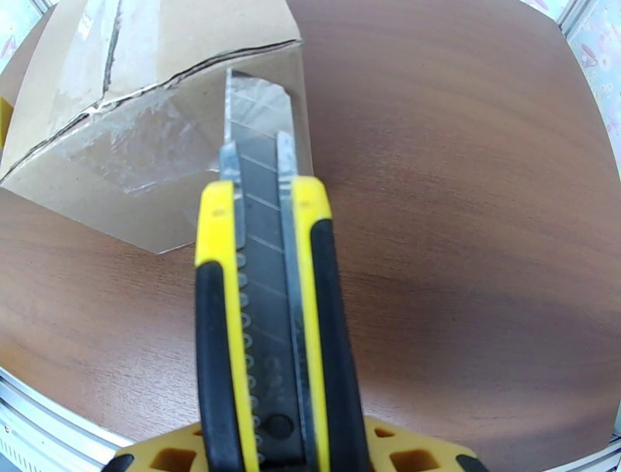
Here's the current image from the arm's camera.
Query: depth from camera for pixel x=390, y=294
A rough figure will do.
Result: Estimated at 0.23 m.
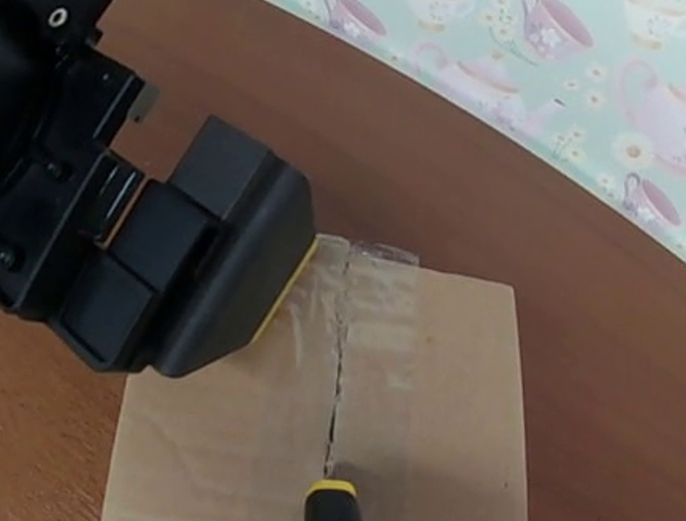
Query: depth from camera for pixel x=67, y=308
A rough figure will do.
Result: Estimated at 0.15 m.
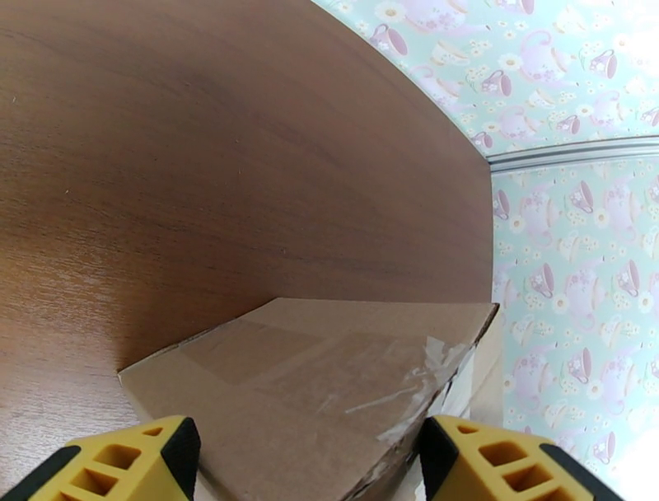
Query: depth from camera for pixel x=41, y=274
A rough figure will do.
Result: Estimated at 0.15 m.
